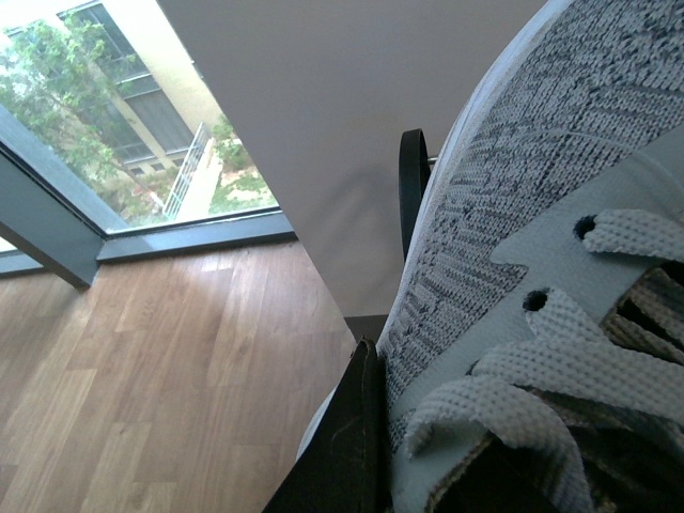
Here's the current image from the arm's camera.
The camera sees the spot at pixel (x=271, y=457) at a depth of 34.1 inches.
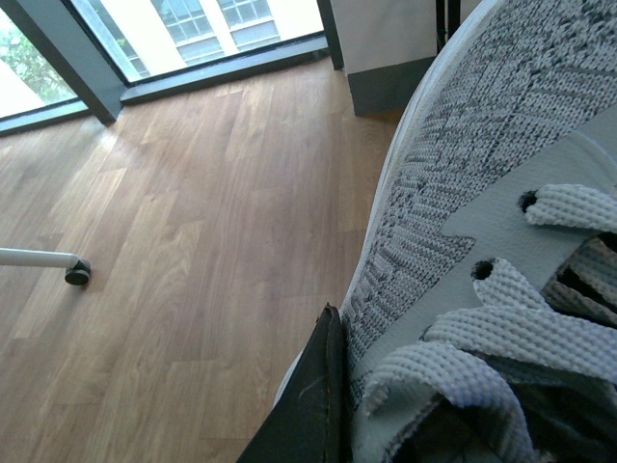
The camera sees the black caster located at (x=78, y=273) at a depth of 33.6 inches.
